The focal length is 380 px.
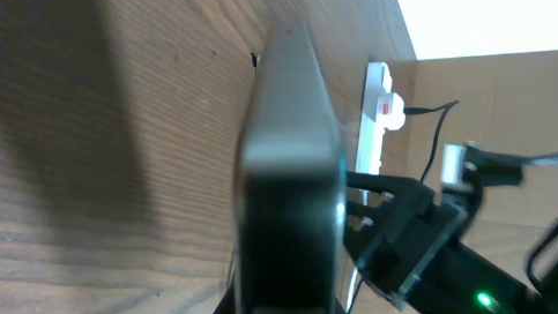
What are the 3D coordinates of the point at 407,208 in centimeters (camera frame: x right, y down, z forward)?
(7.8, 3.1, 22.9)

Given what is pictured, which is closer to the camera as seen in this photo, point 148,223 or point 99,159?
point 99,159

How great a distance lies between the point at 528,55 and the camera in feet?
2.983

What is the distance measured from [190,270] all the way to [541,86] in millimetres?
953

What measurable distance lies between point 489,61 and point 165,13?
3.127ft

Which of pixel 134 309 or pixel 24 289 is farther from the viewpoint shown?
pixel 134 309

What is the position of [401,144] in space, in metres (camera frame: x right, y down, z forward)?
(0.293, -0.029, 0.900)

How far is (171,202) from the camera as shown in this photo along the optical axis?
239 mm

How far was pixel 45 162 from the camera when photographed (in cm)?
16.7

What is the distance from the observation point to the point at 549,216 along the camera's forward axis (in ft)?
2.668

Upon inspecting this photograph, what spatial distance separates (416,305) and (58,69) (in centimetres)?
23.9

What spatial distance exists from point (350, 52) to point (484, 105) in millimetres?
566

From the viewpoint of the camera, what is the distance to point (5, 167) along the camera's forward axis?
0.153 m

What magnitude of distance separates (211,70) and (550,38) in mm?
912

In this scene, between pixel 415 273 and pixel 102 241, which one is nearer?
pixel 102 241

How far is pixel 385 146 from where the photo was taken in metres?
0.742

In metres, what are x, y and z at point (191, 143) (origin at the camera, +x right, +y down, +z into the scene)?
(-0.059, -0.009, 0.252)

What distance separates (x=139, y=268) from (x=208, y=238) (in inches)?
2.54

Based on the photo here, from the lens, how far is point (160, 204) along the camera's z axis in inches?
9.07

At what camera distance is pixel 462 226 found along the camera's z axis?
0.871ft

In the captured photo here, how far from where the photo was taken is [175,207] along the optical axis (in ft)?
0.797

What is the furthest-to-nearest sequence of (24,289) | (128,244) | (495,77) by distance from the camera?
1. (495,77)
2. (128,244)
3. (24,289)

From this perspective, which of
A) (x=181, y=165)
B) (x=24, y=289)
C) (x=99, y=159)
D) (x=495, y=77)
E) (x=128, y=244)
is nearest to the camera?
(x=24, y=289)
